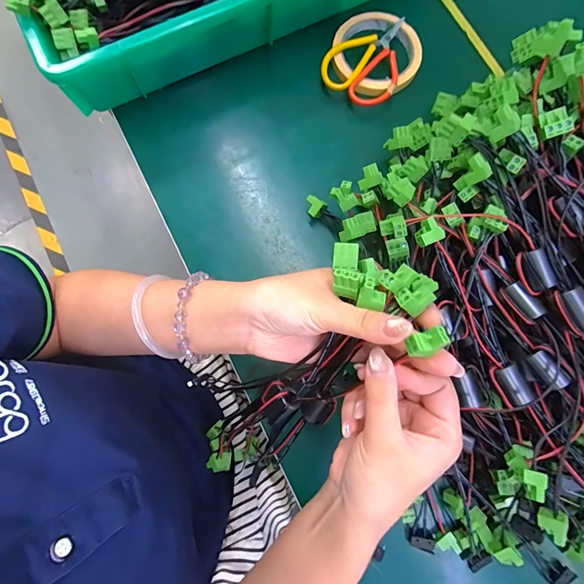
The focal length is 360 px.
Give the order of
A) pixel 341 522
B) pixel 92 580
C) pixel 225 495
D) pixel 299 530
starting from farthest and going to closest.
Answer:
pixel 225 495 → pixel 299 530 → pixel 341 522 → pixel 92 580

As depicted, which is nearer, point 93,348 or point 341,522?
point 341,522

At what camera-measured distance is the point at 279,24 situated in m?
0.376

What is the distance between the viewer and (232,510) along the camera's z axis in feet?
1.495

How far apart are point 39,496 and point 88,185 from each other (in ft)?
4.431

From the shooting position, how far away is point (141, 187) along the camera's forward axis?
1.272m

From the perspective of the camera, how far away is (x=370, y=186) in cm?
30.6

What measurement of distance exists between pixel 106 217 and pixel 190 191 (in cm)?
107.7

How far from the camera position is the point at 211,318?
237mm

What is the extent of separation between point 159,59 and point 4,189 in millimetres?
1295

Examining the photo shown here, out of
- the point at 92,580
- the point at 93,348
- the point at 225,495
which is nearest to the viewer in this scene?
the point at 92,580

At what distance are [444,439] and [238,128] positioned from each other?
0.343 meters

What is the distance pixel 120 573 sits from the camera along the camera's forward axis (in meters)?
0.204

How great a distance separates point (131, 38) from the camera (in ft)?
1.026

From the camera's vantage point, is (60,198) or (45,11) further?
(60,198)

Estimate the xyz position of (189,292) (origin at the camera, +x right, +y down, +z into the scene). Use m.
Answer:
(-0.071, 0.001, 0.250)

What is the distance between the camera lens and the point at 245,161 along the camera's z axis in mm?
377

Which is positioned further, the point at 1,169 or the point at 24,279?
the point at 1,169

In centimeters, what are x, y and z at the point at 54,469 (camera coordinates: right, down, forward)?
(-13.3, 9.9, 20.2)

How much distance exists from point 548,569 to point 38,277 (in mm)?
481

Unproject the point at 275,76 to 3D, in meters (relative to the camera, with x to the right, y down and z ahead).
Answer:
(-0.018, -0.235, 0.392)

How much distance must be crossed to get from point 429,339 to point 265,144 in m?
0.282

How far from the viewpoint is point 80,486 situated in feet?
0.683
